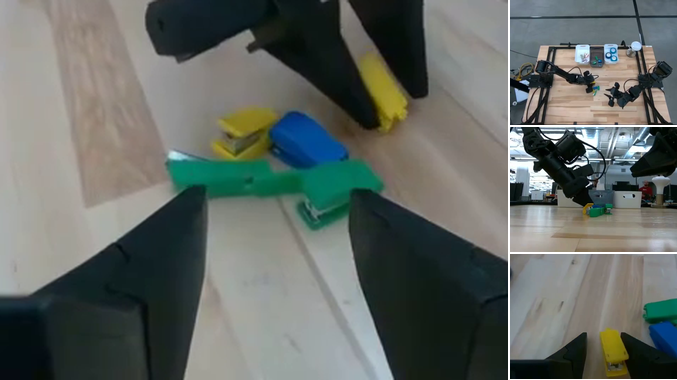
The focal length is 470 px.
quick check: the yellow stapler at pixel [385, 93] left or right of the tool tip
Right.

